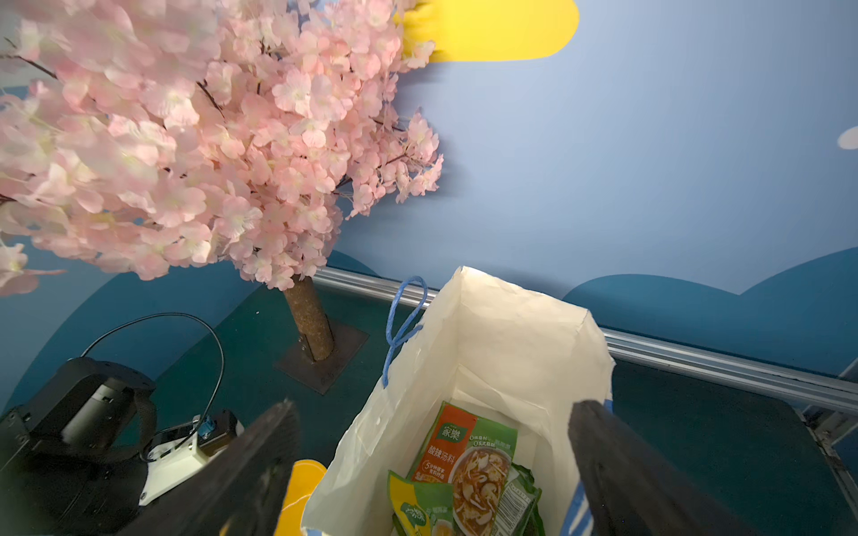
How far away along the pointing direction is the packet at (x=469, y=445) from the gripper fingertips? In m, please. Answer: 0.219 m
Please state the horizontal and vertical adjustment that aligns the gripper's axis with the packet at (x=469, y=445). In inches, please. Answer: 2.3 in to the right and 13.5 in down
